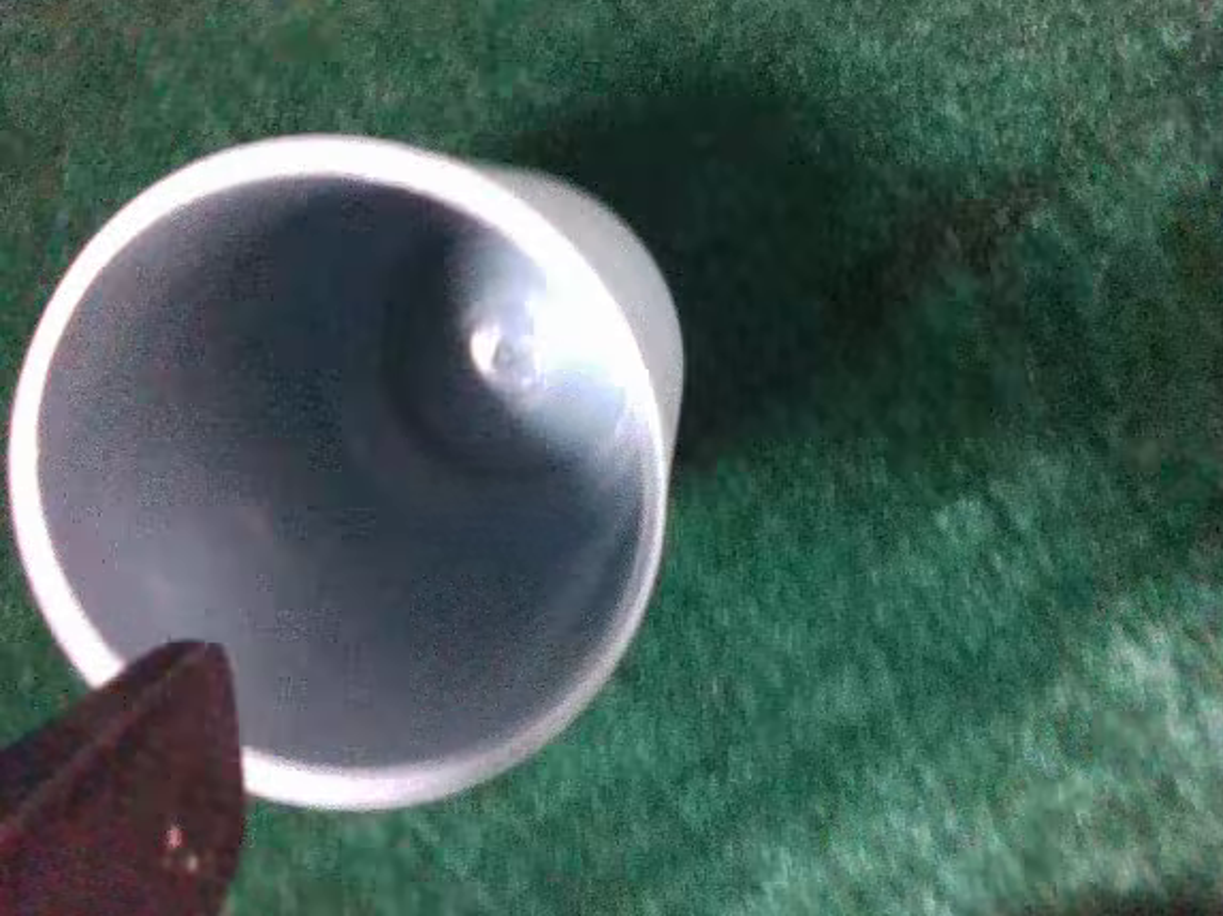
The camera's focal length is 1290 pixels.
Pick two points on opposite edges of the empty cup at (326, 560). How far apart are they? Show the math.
True size ≈ 7.7 cm
Endpoints: (296, 806), (379, 141)
Size in pixels = √((379 - 296)² + (806 - 141)²) = 670 px
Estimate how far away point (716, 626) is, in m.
0.26
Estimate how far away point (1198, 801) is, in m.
0.26
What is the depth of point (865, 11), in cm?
24.1
